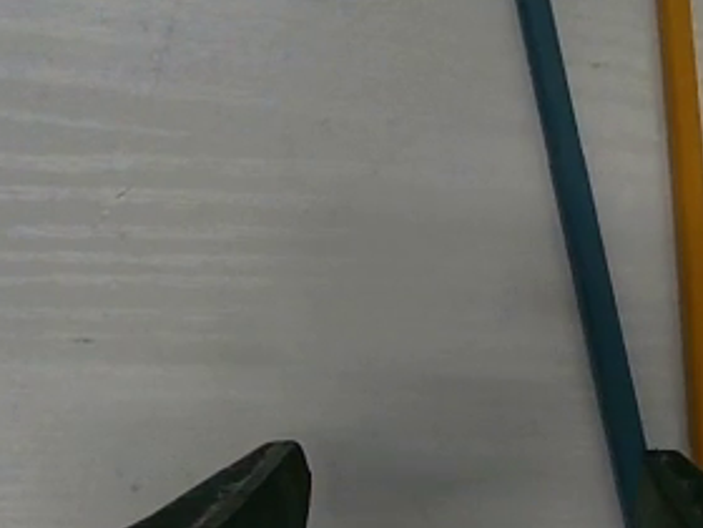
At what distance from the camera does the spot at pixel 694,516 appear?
It's 10.5 cm away.

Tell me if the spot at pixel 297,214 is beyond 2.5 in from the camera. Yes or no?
yes

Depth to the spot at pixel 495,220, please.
I'd estimate 16.2 cm.

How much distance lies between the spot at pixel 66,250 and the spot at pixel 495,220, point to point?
They're about 6.8 cm apart.

